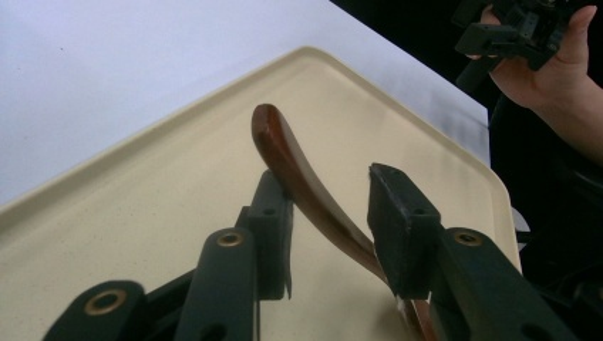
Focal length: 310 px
Input: Report the depth value at the surface at (305,117).
Options: 0.266 metres | 0.474 metres
Output: 0.266 metres
Input: How far is the handle @ (299,174) from the surface at (273,66)?
Options: 0.139 metres | 0.217 metres
Output: 0.217 metres
Input: Less than 0.08 metres from the camera: is that where the surface at (93,230) is?
Options: Yes | No
Output: No
Input: How far does the handle @ (299,174) lie from the point of view of this shot?
Options: 0.088 metres | 0.029 metres | 0.153 metres | 0.050 metres
Output: 0.088 metres
Input: Say which is more distant from the camera: the surface at (433,137) or the surface at (283,76).
Options: the surface at (283,76) | the surface at (433,137)
Output: the surface at (433,137)
